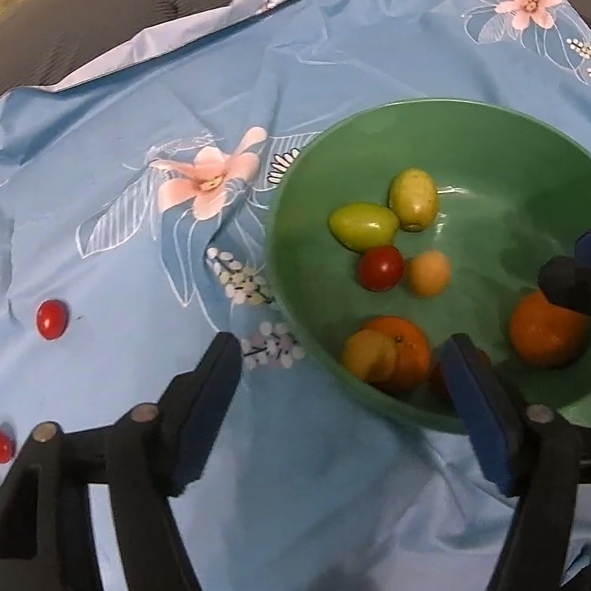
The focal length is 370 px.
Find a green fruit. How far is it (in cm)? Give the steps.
Pixel: (361, 224)
Edge pixels: (333, 234), (396, 216)
Size in the image = √((396 - 333)² + (234 - 216)²) = 66 px
Actual size ≈ 4.2 cm
Depth = focal length · actual size / size in the image = 370 · 4.2 / 66 = 23.5 cm
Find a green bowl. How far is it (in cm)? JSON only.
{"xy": [519, 189], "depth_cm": 24.6}
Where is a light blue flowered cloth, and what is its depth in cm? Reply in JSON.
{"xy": [146, 197], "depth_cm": 25.7}
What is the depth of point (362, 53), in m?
0.429
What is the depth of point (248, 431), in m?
0.183
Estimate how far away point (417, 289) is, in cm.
21.4
